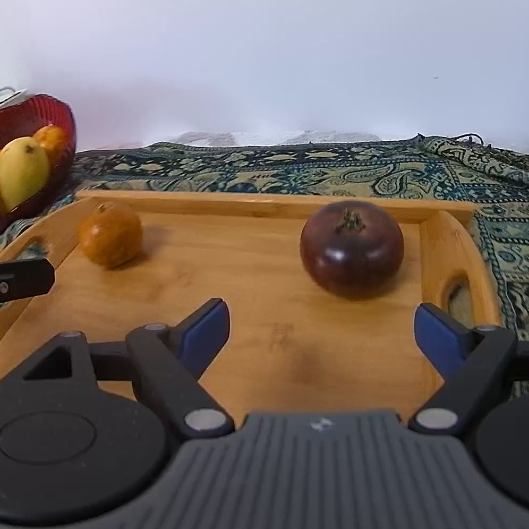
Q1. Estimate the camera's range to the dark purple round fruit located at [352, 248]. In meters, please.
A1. about 0.227m

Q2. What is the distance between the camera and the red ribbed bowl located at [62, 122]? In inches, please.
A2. about 17.1in

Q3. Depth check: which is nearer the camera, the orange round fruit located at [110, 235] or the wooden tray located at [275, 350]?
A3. the wooden tray

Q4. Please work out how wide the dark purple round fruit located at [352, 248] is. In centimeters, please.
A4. about 6.4cm

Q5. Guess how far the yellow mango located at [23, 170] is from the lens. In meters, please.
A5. about 0.347m

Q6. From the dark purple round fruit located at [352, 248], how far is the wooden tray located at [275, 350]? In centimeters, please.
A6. about 7.4cm

